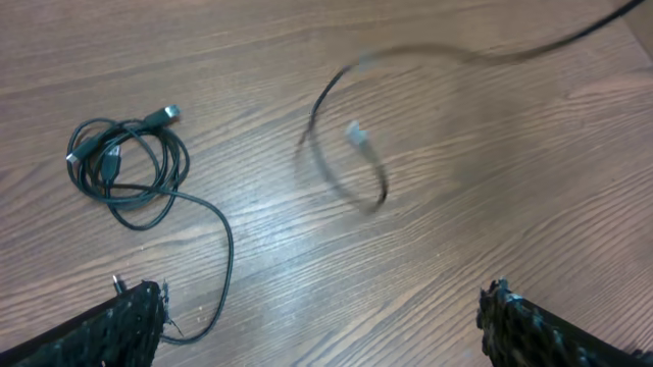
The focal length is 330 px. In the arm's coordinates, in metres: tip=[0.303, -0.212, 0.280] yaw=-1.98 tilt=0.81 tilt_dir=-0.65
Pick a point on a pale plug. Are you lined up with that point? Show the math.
Pale plug: pixel (355, 133)
Where the gripper would land if lowered vertically: (261, 295)
Gap right in the picture ≈ 0.108 m
Gap up in the picture ≈ 0.208 m
Picture right, in the arm's axes = (cos(yaw), sin(yaw)) = (cos(-1.98), sin(-1.98)) = (-0.398, -0.917)
Picture up, in the arm's axes = (-sin(yaw), cos(yaw)) = (0.917, -0.398)
Move = gap right × picture right + gap up × picture up = 0.108 × (-0.398, -0.917) + 0.208 × (0.917, -0.398) = (0.148, -0.182) m
Goal = tip + move = (0.303, -0.212) + (0.148, -0.182) = (0.451, -0.394) m
Distance to move = √(0.148² + (-0.182)²) = 0.235 m
Lined up (within 0.02 m)? 0.235 ≥ 0.02, so no
